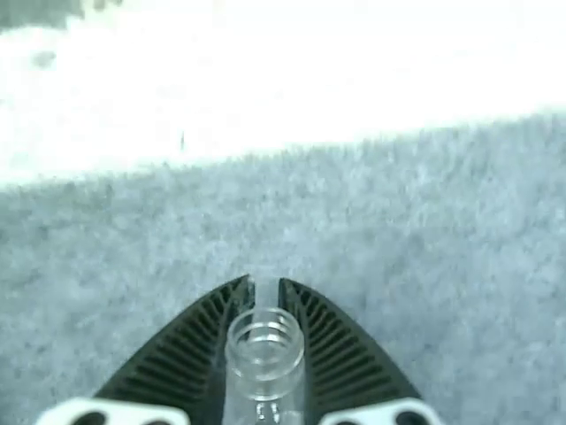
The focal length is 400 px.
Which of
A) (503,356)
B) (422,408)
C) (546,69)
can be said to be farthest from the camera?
(503,356)

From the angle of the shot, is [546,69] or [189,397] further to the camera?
[546,69]

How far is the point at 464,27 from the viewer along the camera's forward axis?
0.419 feet

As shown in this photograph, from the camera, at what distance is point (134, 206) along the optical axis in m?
0.14

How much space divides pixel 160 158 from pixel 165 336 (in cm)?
6.6

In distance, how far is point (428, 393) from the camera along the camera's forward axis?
160 millimetres

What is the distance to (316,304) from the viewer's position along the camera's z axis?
0.382ft

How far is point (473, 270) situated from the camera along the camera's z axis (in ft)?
0.48

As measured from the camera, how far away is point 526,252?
0.15 meters

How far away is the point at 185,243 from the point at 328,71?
0.08 meters

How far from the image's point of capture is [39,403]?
15.8cm

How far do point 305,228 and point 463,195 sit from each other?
5.7cm

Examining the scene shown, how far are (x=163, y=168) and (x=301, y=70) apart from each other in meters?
0.06

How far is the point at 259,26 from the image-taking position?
0.13m

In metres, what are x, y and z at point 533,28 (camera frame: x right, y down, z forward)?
(0.077, -0.059, 0.128)

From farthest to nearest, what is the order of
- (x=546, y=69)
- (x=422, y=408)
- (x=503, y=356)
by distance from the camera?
1. (x=503, y=356)
2. (x=546, y=69)
3. (x=422, y=408)

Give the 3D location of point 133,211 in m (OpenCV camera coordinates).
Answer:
(-0.056, -0.001, 0.141)

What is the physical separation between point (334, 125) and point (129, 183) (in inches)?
2.90

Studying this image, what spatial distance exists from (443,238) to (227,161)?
0.08 metres

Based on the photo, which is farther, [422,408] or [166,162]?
[166,162]

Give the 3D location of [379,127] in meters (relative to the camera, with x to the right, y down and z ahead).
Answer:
(0.029, -0.029, 0.135)

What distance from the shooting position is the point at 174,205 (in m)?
0.14

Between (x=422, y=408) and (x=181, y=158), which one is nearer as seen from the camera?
(x=422, y=408)
